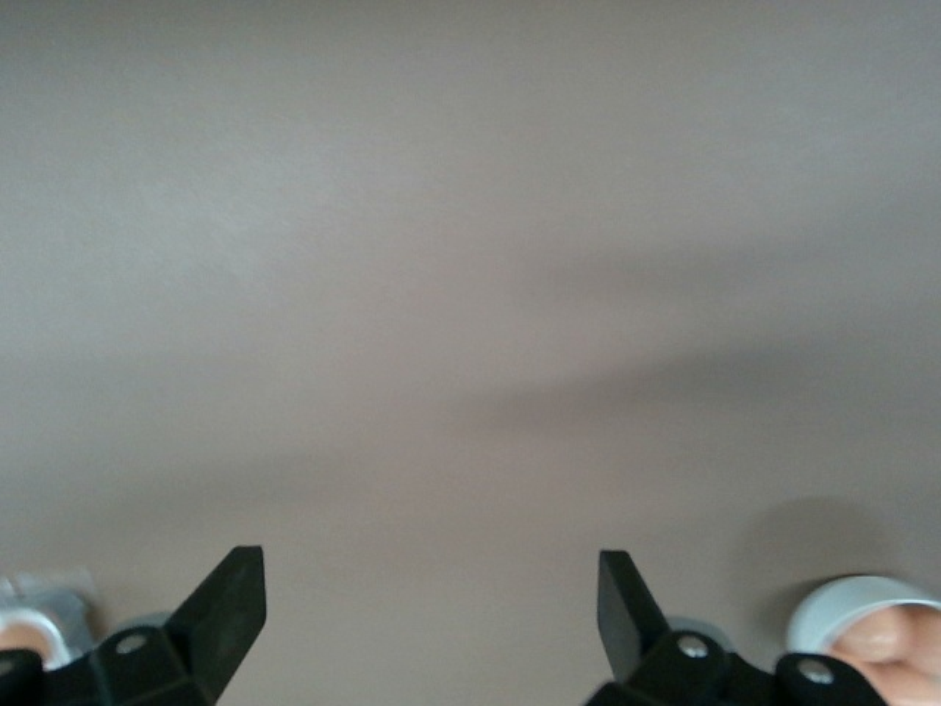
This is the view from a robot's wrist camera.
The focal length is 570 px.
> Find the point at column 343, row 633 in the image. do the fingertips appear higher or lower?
higher
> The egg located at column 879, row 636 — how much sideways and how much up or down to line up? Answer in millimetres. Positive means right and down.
279, 148
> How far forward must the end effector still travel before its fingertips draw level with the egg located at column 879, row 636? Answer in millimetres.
188
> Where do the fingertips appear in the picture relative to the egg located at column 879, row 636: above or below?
above
